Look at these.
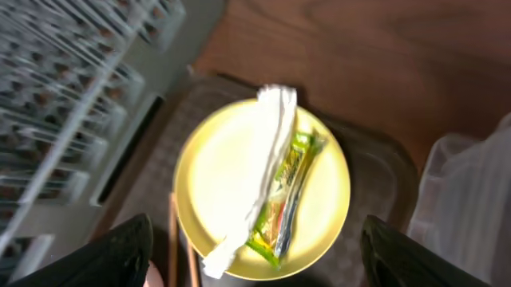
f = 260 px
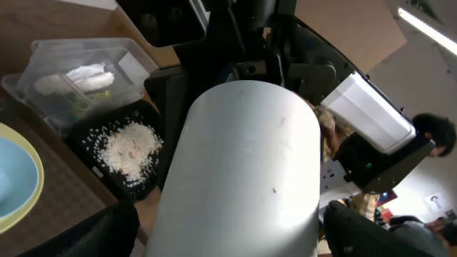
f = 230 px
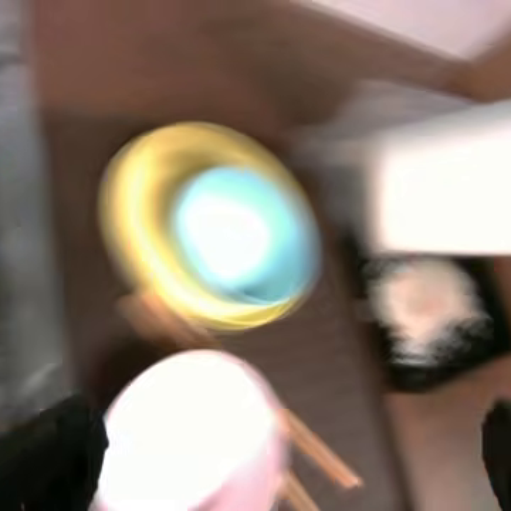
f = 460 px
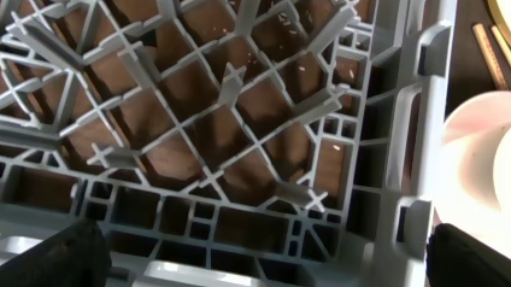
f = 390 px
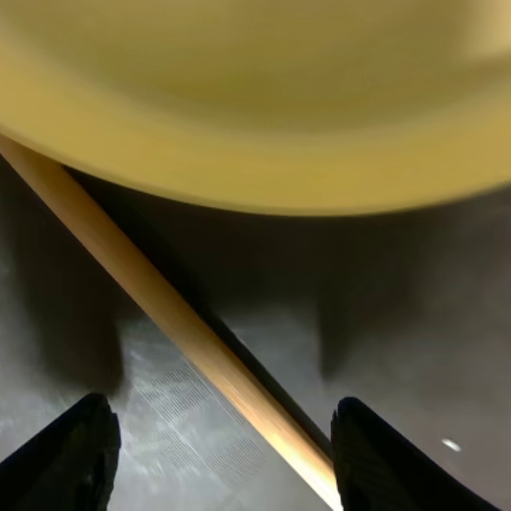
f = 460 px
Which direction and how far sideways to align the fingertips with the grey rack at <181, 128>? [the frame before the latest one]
5.7 cm to the left
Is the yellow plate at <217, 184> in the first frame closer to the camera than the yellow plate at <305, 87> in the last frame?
no
